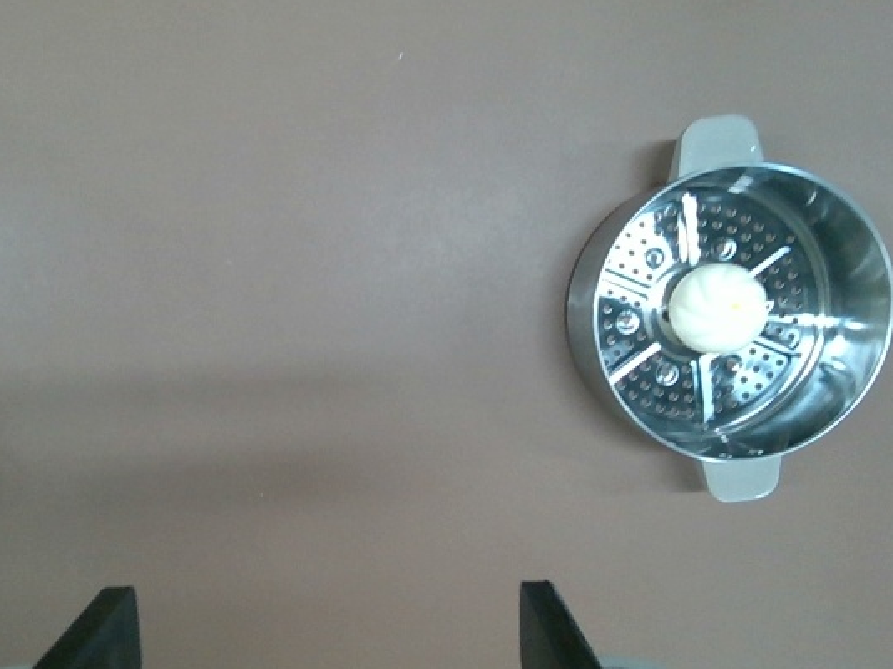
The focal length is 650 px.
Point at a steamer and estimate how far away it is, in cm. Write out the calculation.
Location: (733, 330)
Edges: (632, 421), (839, 191)
Apparent size = sqrt((839 - 632)^2 + (421 - 191)^2) = 309 px
Actual size ≈ 24.4 cm
Distance from the camera = focal length * actual size / apparent size = 650 * 24.4 / 309 = 51.3 cm
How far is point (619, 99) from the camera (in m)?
0.564
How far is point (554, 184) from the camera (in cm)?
57.2
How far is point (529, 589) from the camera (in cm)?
14.2
